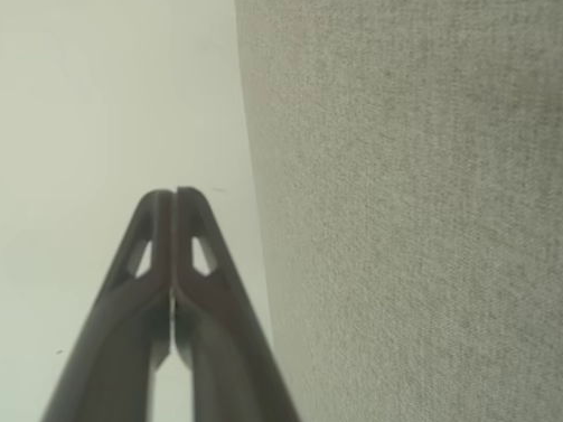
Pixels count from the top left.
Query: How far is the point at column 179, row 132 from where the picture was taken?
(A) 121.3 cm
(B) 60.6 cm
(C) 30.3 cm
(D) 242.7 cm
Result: (B) 60.6 cm
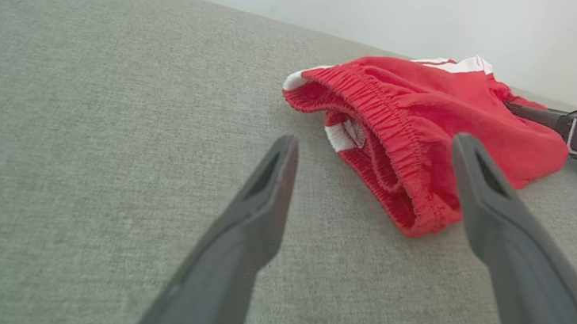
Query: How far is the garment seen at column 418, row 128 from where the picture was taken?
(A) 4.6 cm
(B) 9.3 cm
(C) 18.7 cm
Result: (C) 18.7 cm
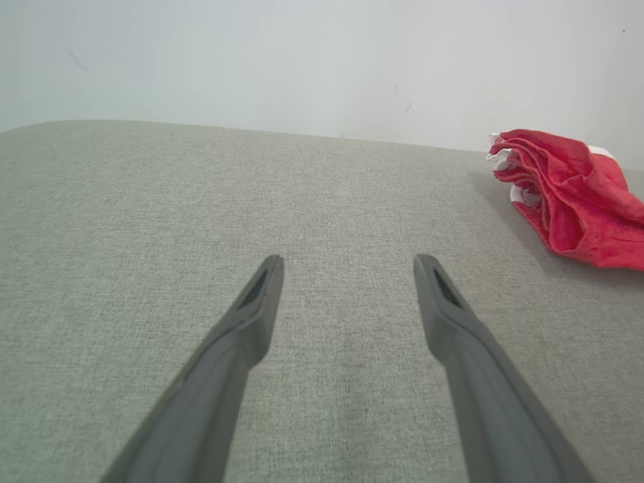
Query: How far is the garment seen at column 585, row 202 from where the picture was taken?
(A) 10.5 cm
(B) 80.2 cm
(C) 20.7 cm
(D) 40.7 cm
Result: (C) 20.7 cm
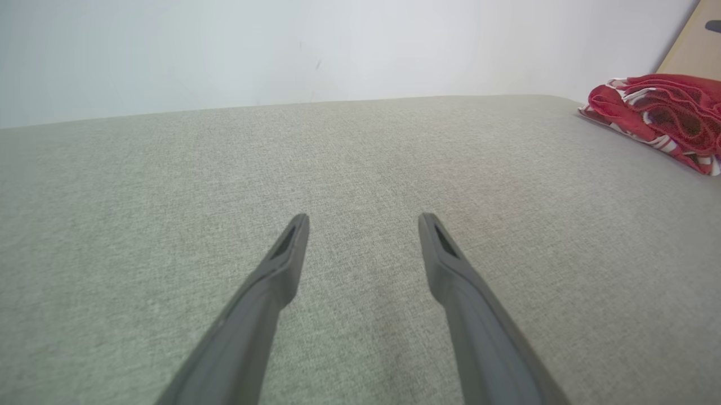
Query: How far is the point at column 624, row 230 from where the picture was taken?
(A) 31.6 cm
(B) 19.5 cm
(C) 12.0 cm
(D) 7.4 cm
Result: (B) 19.5 cm
